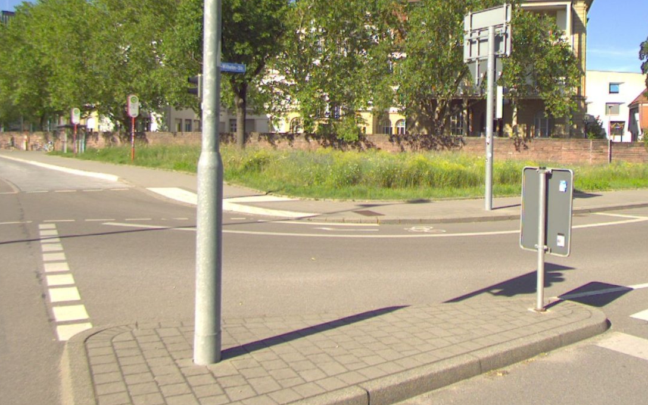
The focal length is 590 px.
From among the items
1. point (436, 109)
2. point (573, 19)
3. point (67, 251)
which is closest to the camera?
point (67, 251)

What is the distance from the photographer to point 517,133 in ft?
169

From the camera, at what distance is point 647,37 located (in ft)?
229

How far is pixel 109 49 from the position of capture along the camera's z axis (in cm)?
5024

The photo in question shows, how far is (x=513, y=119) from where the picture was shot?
54234mm

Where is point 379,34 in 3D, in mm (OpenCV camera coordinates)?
(4687, -13644, 48799)

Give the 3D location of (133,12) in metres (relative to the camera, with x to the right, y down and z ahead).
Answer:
(-18.52, -17.88, 57.25)

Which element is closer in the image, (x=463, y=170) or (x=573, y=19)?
(x=463, y=170)

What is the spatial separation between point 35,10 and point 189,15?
143ft

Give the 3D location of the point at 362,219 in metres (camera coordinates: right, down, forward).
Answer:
(0.86, 0.35, 13.15)

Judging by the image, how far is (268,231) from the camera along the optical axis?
10.8 metres

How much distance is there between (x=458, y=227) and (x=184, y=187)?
29.1 feet

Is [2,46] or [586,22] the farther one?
[2,46]

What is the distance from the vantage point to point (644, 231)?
1170 centimetres

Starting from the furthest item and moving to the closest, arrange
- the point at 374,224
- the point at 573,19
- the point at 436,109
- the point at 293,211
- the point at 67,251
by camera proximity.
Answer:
the point at 573,19
the point at 436,109
the point at 293,211
the point at 374,224
the point at 67,251

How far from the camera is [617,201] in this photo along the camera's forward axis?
17.8 m

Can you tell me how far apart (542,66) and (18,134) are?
213 feet

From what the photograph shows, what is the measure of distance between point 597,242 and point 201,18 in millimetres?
22436

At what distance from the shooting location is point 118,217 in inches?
455

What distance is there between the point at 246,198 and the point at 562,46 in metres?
36.1

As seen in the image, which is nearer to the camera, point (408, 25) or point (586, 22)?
point (408, 25)

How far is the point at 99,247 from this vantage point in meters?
8.54

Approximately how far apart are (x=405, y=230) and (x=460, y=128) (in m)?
44.0
